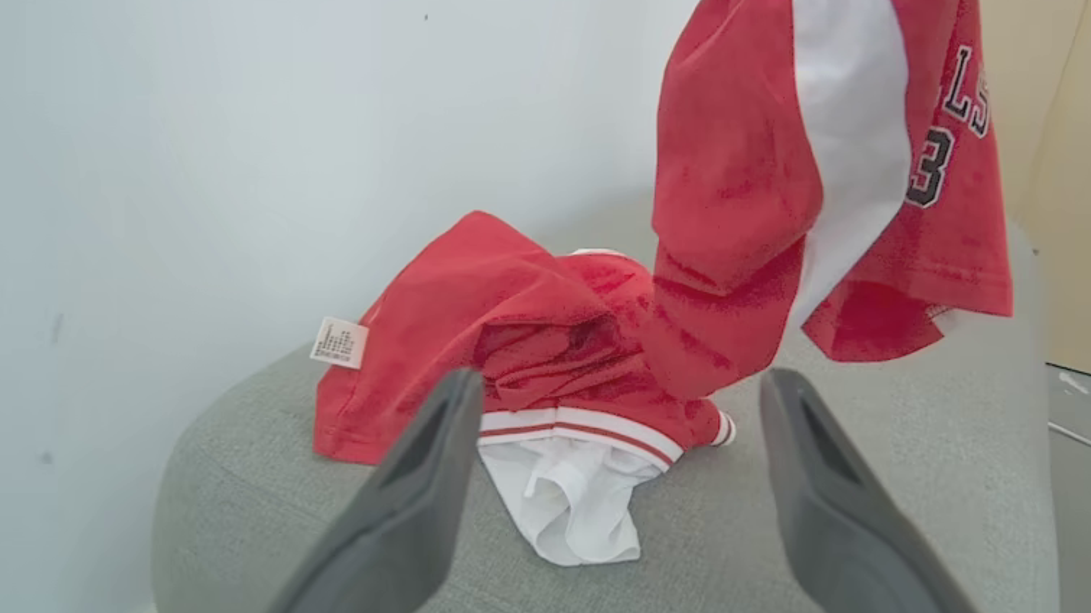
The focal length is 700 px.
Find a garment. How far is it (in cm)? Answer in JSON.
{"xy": [506, 310], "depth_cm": 38.5}
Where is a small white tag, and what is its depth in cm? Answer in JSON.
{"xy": [340, 346], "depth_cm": 40.6}
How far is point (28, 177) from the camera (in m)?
0.433
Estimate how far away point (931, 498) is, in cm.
41.8
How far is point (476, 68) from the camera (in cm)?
77.2
